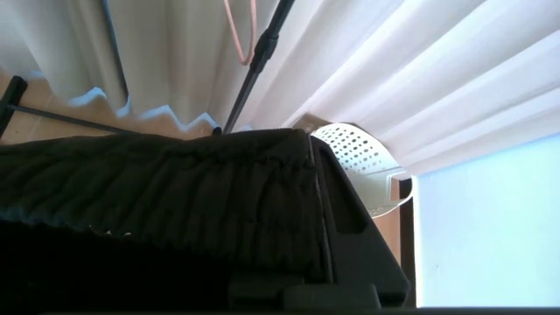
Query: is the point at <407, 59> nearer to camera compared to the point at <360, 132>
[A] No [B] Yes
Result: B
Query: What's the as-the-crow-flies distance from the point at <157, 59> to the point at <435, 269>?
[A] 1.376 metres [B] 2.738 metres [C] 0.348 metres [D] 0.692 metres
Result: A
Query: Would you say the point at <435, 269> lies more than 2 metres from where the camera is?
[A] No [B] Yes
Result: A
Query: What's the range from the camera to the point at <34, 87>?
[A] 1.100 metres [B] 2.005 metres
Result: A
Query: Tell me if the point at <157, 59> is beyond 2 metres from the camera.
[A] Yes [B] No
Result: B
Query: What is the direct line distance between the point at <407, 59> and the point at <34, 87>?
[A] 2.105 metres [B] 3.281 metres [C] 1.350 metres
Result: C
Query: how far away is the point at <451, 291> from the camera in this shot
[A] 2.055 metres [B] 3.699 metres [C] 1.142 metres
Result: C
